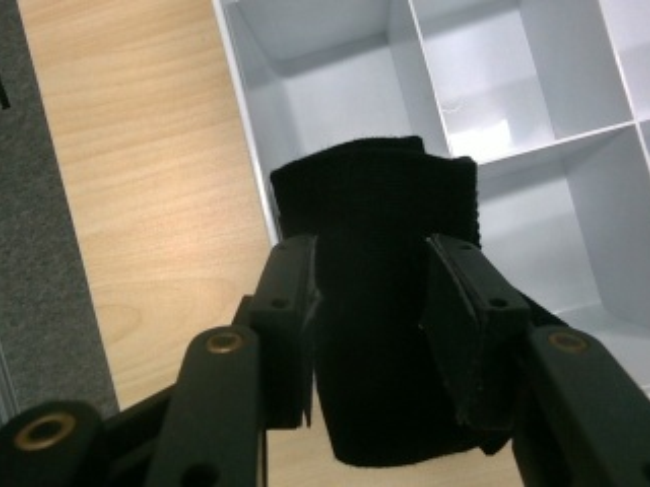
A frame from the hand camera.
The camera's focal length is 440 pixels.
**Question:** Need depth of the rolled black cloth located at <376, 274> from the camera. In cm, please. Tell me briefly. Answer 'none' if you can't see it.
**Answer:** Estimated at 9.4 cm.

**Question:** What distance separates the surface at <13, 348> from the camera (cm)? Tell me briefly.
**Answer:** 90.2 cm from the camera.

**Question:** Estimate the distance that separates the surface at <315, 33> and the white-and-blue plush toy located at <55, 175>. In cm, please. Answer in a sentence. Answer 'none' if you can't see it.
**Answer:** none

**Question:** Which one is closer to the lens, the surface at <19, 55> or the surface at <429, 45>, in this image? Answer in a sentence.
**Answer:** The surface at <429, 45> is in front.

